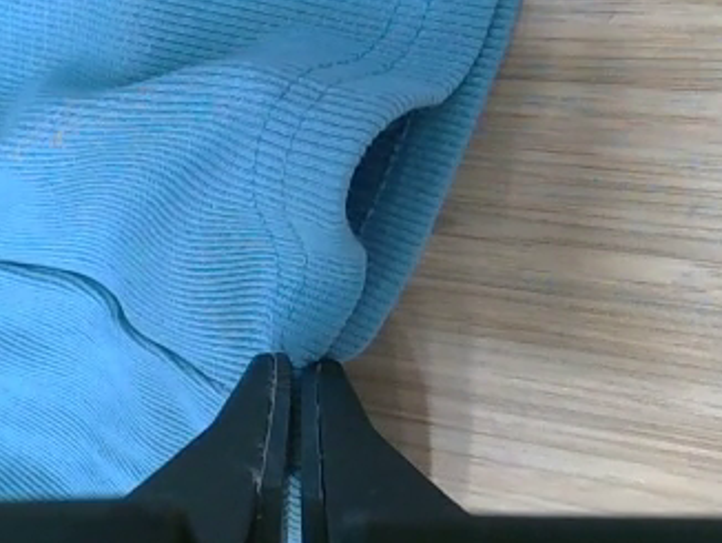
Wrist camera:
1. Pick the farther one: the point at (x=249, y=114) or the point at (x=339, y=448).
point at (x=249, y=114)
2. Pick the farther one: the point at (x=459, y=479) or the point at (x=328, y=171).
point at (x=459, y=479)
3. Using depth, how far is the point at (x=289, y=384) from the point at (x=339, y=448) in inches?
1.1
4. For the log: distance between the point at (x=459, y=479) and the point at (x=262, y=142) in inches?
3.2
